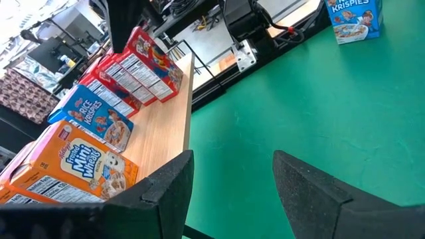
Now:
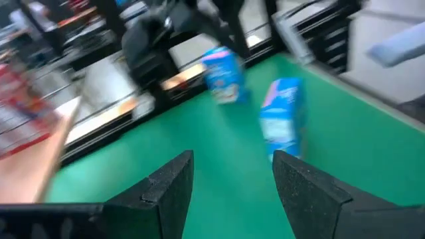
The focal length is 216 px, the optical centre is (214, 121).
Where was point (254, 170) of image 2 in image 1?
[408, 115]
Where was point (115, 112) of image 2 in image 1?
[216, 69]
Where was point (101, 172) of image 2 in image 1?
[214, 124]
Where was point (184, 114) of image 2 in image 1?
[294, 62]
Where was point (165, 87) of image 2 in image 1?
[272, 34]
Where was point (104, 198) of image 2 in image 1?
[222, 147]
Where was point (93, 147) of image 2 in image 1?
[202, 103]
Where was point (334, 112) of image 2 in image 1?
out of view
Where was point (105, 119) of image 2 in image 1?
[208, 77]
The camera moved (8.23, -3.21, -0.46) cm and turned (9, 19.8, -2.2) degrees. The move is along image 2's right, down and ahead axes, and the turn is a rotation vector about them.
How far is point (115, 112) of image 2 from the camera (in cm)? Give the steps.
Match in image 1: (216, 69)
Lens distortion: small
Corrected for the turn = (216, 69) rotated by (-9, -19.8, 2.2) degrees = (141, 101)
Parallax in x = 141 - 115 = 26 px
Pixels from centre = 141 - 214 = -73 px
Depth = (focal length · move right - pixels from centre · move ahead) / parallax = (216 · 8.23 - (-73) · (-0.46)) / 26 = (1777.68 - 33.58) / 26 = 1744.1 / 26 = 67.1 cm
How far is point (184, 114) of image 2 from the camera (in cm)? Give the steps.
Match in image 1: (294, 62)
Lens distortion: small
Corrected for the turn = (294, 62) rotated by (-9, -19.8, 2.2) degrees = (216, 101)
Parallax in x = 216 - 184 = 32 px
Pixels from centre = 216 - 214 = 2 px
Depth = (focal length · move right - pixels from centre · move ahead) / parallax = (216 · 8.23 - 2 · (-0.46)) / 32 = (1777.68 - (-0.92)) / 32 = 1778.6 / 32 = 55.6 cm
